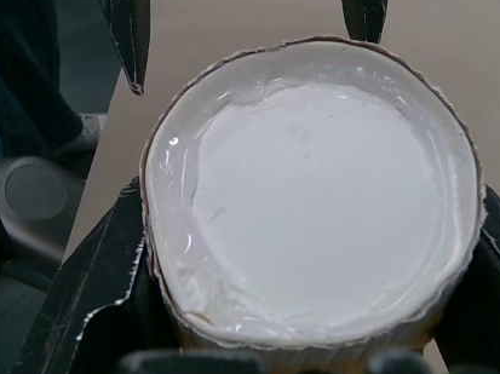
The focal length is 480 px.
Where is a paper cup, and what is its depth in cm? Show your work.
Location: (311, 188)
Endpoints: (144, 212), (482, 212)
Apparent size = 482 - 144 = 338 px
Real size ≈ 4.6 cm
Distance = focal length · real size / apparent size = 480 · 4.6 / 338 = 6.5 cm
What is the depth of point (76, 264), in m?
0.066
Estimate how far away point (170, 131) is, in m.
0.073
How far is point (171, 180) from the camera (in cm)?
6.9
